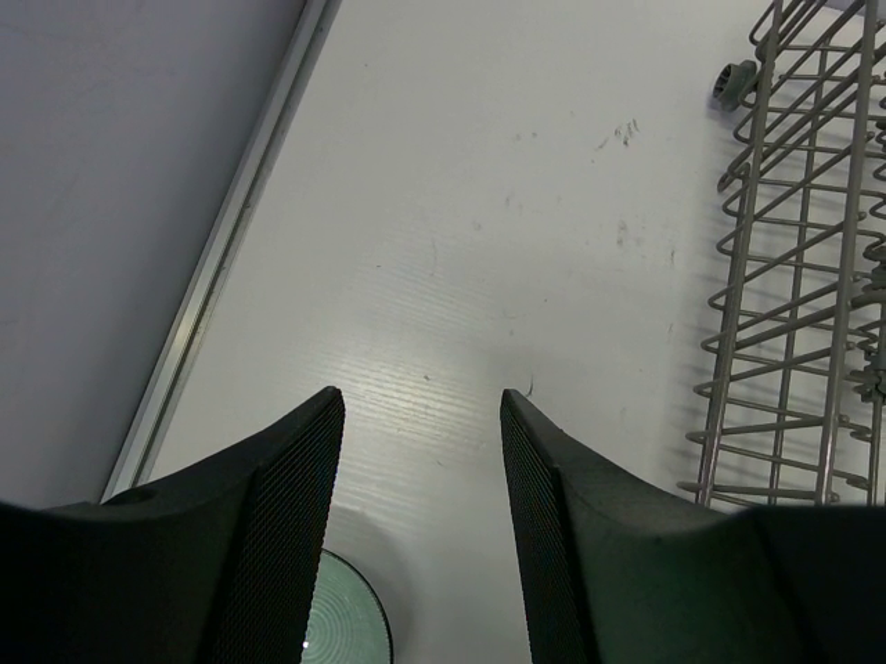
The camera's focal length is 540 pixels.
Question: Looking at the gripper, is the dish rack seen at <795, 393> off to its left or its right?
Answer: Right

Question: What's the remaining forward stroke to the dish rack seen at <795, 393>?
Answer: 124mm

